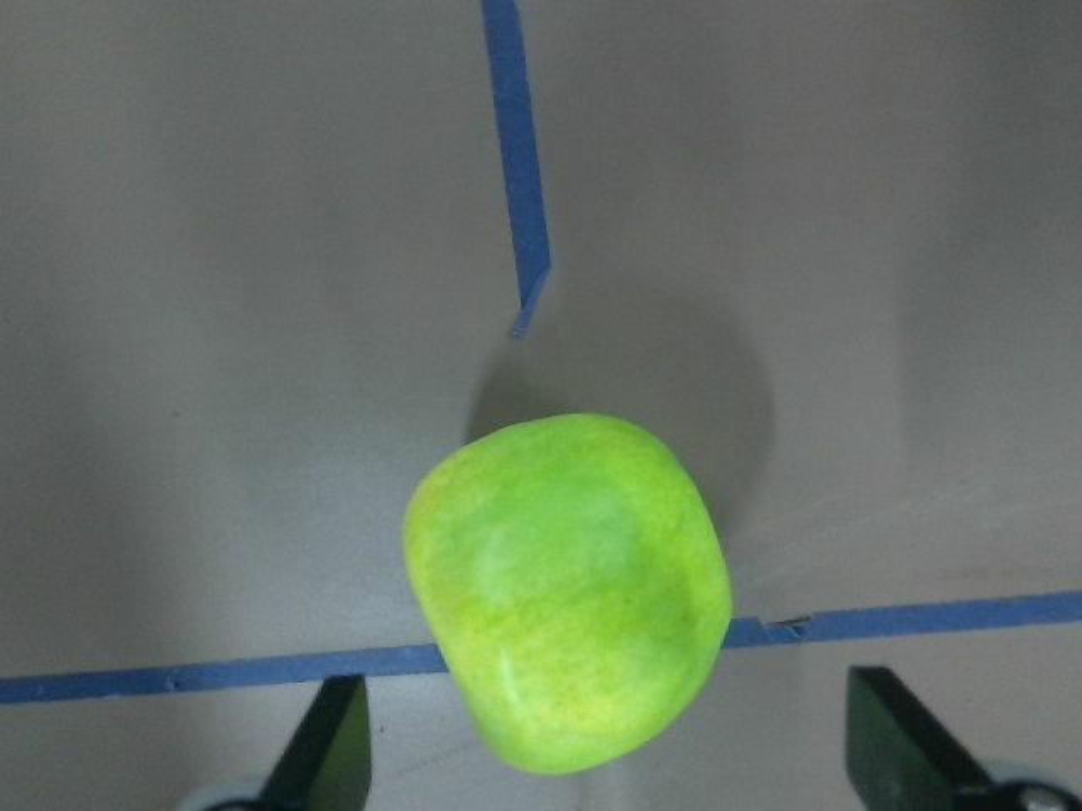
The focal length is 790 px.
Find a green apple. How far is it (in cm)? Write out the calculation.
Position in the image: (565, 561)
Edge pixels: (505, 427), (645, 740)
Size in the image = sqrt((645 - 505)**2 + (740 - 427)**2) = 343 px
Actual size ~ 7.7 cm
Depth = focal length * actual size / size in the image = 790 * 7.7 / 343 = 17.7 cm
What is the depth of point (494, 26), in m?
0.209
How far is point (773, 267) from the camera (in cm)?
21.6
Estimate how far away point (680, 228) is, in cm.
21.6
